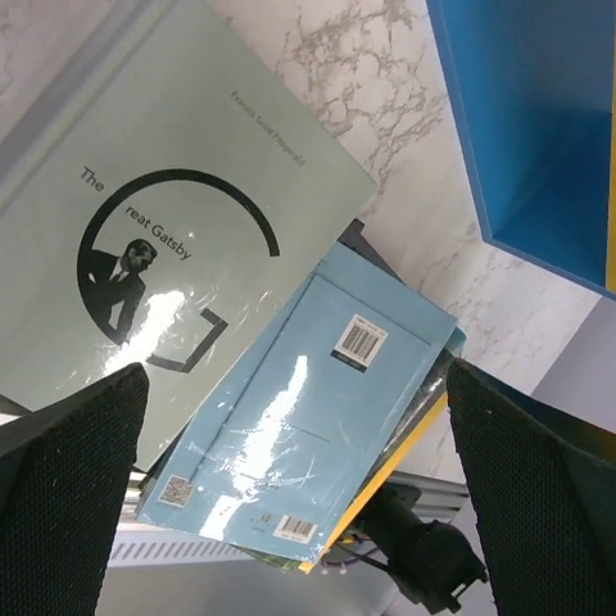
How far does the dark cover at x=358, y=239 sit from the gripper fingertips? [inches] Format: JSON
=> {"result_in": 8.5}
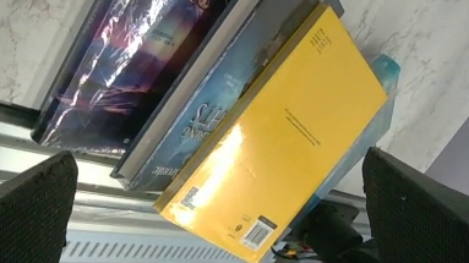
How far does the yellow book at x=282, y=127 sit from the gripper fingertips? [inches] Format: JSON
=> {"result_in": 10.6}
